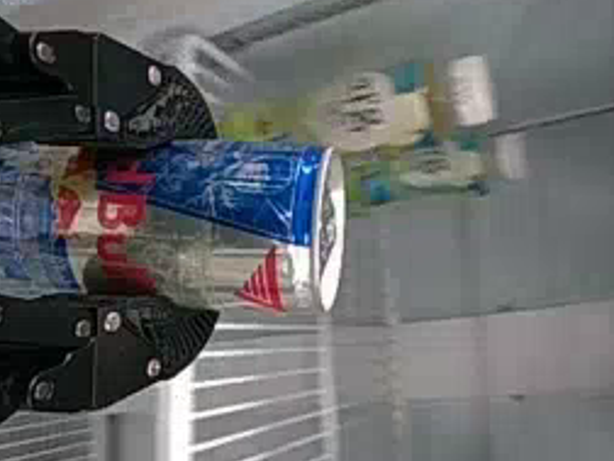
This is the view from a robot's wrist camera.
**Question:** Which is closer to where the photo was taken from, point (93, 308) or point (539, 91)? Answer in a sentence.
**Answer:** Between point (93, 308) and point (539, 91), the lens is nearest to point (93, 308).

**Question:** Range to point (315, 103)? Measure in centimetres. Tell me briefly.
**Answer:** The range from the camera to point (315, 103) is 32.5 centimetres.

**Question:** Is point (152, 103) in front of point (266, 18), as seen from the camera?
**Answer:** Yes.

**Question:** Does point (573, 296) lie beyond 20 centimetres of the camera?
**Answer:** Yes.

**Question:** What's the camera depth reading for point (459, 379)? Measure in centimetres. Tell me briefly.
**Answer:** Judging by eye, point (459, 379) is 55.1 centimetres from the camera.

